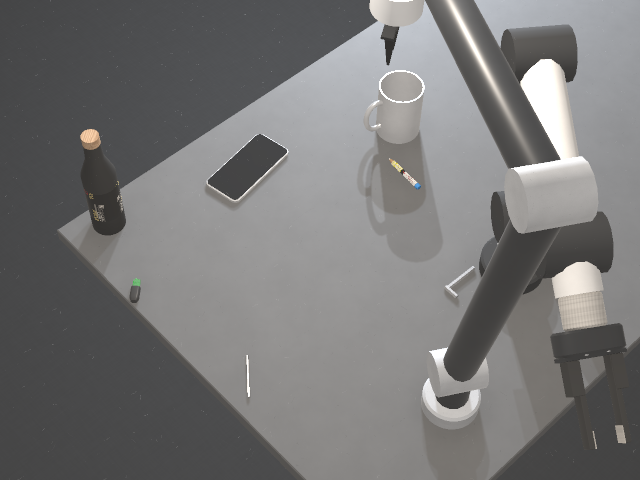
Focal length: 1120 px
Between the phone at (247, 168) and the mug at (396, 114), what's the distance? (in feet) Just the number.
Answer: 1.0
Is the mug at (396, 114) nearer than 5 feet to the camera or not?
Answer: no
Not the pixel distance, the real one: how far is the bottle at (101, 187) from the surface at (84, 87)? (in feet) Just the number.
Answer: 5.5
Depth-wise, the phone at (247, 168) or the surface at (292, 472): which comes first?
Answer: surface at (292, 472)
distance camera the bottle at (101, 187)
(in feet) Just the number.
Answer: 6.2
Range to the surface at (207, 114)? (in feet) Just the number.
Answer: 11.2
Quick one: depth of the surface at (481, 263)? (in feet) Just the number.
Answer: 6.3
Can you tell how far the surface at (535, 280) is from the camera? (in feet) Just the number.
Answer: 6.3
